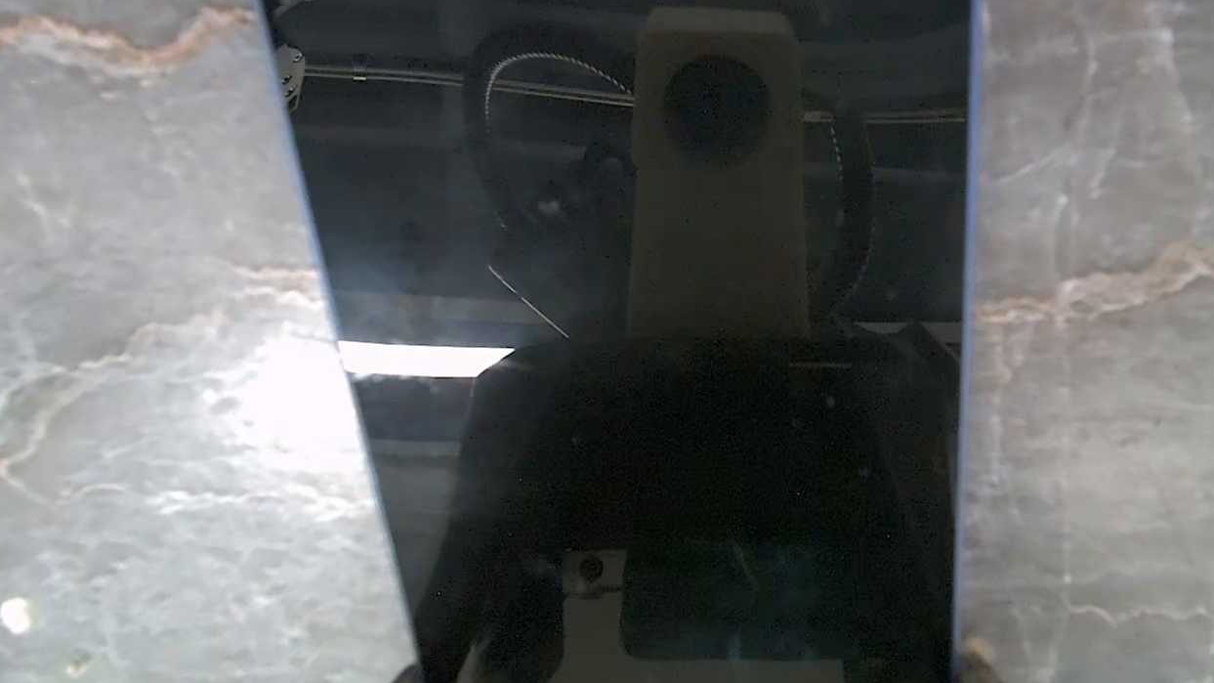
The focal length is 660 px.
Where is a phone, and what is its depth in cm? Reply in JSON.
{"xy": [621, 29], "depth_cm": 7.4}
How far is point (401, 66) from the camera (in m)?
0.07
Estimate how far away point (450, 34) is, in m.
0.07
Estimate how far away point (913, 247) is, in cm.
8.0
